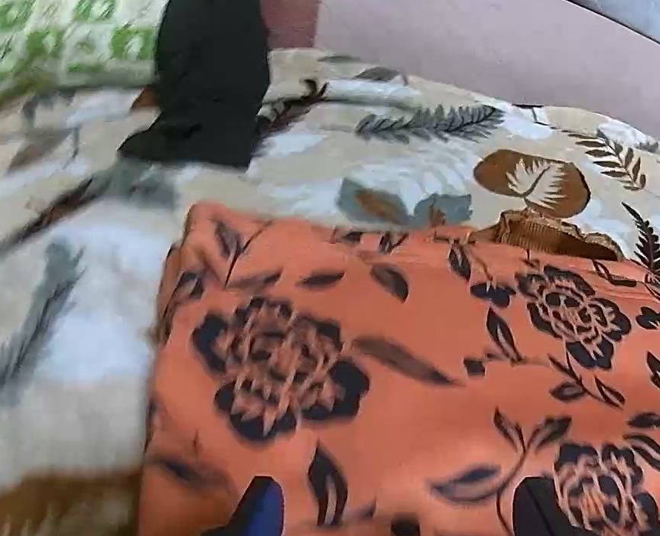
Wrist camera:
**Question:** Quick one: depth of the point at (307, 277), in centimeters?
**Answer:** 24.2

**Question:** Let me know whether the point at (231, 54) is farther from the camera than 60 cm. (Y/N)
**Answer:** N.

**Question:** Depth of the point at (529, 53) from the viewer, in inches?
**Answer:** 21.9

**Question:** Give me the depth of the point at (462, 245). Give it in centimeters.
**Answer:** 28.2

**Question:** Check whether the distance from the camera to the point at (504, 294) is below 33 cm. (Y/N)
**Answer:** Y.

